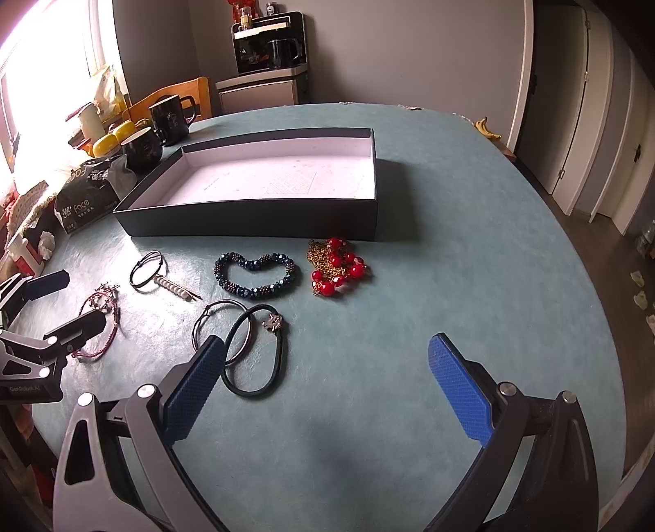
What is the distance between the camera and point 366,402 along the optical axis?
12.7 centimetres

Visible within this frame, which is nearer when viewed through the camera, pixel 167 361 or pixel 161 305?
pixel 167 361

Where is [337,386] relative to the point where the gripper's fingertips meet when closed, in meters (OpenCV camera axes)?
(0.007, 0.032, 0.006)

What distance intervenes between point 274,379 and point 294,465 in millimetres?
54

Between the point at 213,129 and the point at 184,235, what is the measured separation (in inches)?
16.27

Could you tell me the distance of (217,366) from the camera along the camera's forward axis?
0.097 m

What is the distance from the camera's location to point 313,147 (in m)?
0.311

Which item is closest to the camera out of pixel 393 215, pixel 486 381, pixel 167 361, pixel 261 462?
pixel 486 381

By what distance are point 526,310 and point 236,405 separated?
0.220 metres

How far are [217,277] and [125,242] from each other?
0.178 metres

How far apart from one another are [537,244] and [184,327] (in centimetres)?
33.9

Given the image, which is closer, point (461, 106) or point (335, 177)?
point (335, 177)

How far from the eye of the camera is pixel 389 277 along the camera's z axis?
7.21 inches

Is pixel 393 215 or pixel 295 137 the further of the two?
pixel 295 137

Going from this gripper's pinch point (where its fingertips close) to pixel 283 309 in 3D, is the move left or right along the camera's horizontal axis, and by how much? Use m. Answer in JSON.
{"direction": "left", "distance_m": 0.029}

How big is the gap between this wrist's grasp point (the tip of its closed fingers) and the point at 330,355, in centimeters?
2.5

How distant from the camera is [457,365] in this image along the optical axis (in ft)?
0.261

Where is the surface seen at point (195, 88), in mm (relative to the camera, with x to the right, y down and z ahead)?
(-429, -604, 599)

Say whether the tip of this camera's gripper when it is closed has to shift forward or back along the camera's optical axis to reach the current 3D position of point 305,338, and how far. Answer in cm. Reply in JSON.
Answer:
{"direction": "forward", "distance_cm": 2.7}

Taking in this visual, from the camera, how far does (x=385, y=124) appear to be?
1.354 feet

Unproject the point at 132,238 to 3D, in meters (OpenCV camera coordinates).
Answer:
(-0.239, -0.038, 0.246)

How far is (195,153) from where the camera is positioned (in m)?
0.329

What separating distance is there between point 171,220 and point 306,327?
0.175m

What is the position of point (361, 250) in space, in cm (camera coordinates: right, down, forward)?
(3.0, -1.5, 20.3)

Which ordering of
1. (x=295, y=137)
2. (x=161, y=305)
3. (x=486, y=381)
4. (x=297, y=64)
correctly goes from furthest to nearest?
(x=297, y=64)
(x=295, y=137)
(x=161, y=305)
(x=486, y=381)

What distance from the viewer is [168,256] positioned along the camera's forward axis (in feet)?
0.713

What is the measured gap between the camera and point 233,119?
530 millimetres
